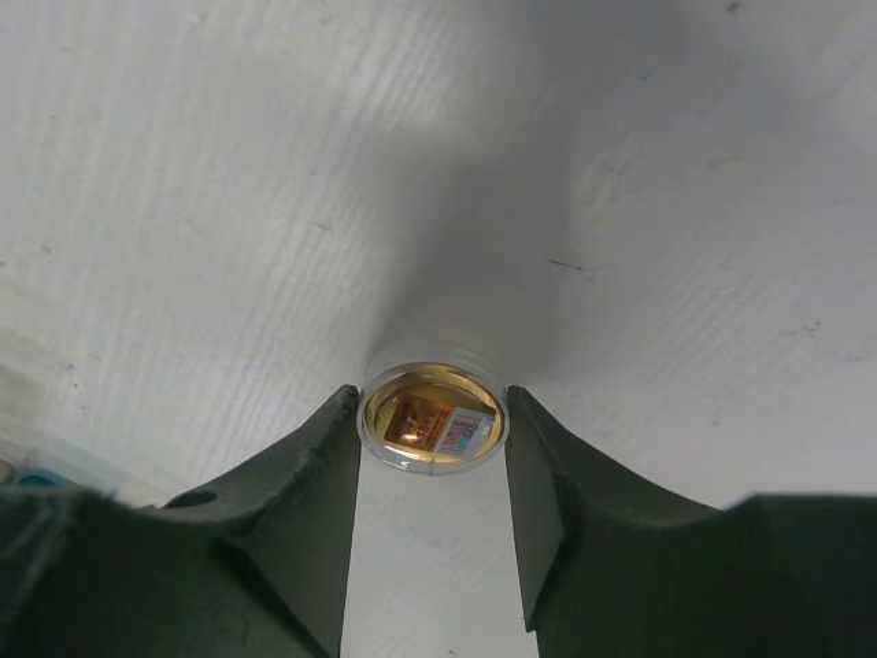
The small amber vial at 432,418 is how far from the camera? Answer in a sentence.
It's about 13.5 centimeters away.
